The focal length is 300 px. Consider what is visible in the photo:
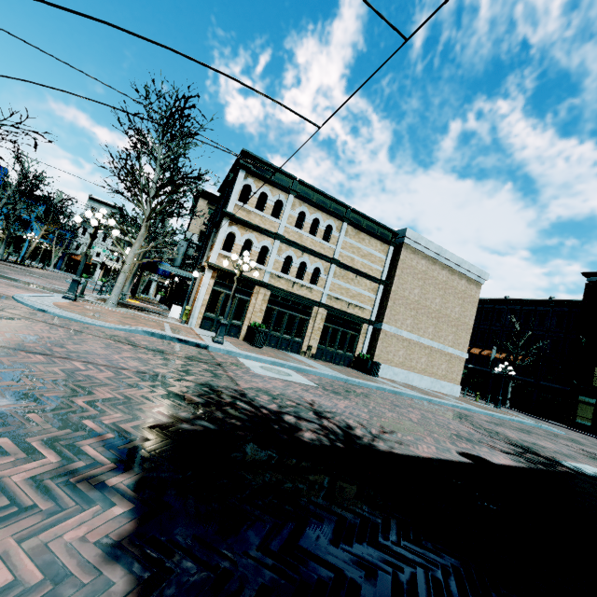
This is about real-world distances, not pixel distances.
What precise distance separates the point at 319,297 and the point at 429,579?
53.8 ft

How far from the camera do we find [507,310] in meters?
39.5

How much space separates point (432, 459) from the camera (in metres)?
4.88

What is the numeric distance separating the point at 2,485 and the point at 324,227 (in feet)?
58.2

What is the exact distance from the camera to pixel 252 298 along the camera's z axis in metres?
16.5

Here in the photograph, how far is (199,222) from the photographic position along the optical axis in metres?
34.6

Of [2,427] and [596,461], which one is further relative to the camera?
[596,461]

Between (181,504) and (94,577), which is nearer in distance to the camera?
(94,577)

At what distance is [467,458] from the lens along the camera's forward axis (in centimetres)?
562

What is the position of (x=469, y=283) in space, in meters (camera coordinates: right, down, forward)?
(13.93, -1.25, 24.30)

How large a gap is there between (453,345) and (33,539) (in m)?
26.1

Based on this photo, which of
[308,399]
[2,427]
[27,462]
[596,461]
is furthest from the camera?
[596,461]

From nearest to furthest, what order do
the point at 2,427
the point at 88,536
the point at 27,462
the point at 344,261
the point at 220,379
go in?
the point at 88,536
the point at 27,462
the point at 2,427
the point at 220,379
the point at 344,261

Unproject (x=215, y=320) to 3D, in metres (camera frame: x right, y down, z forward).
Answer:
(-4.37, 1.16, 15.80)

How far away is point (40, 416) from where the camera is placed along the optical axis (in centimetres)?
265

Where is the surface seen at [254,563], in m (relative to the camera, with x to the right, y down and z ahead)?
(-0.26, 1.54, 1.73)

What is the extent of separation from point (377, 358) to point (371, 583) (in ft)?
63.4

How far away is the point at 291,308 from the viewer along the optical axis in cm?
1773

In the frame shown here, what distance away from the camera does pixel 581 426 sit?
88.4ft

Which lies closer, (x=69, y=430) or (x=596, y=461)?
(x=69, y=430)

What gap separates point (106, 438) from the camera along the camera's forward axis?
8.54ft

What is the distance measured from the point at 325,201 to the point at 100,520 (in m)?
18.3

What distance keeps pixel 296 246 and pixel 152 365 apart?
12.9m
